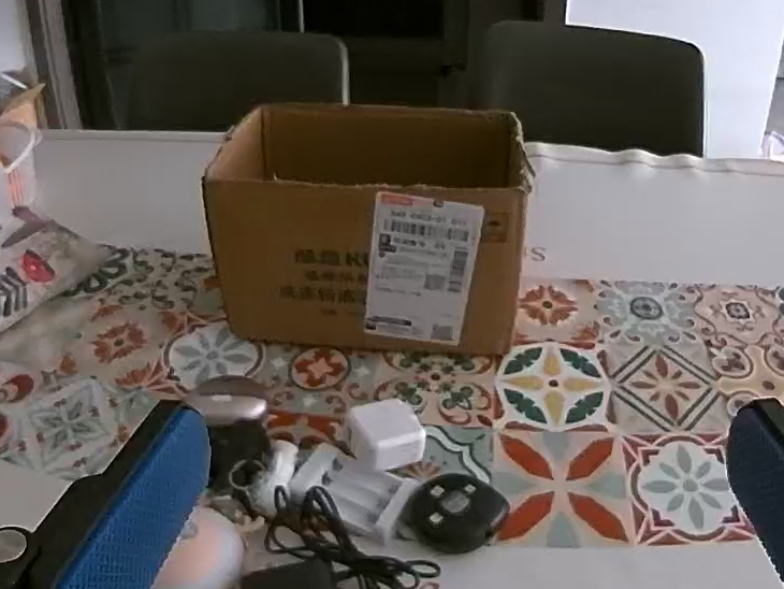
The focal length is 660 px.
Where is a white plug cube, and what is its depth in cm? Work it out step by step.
Pixel: (385, 435)
Edge pixels: (346, 443), (423, 428)
Apparent span = sqrt((423 - 346)**2 + (443 - 428)**2) = 78 px
Physical span ~ 5.2 cm
Depth = focal length * physical span / apparent span = 660 * 5.2 / 78 = 44.0 cm
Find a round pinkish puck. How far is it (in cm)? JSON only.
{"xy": [201, 561], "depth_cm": 32.0}
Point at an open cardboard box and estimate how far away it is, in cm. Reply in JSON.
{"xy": [373, 243], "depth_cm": 46.6}
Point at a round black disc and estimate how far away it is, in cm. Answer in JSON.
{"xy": [451, 508], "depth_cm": 37.2}
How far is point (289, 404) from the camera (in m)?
0.474
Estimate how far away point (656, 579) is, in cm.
35.5
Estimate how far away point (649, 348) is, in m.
0.542
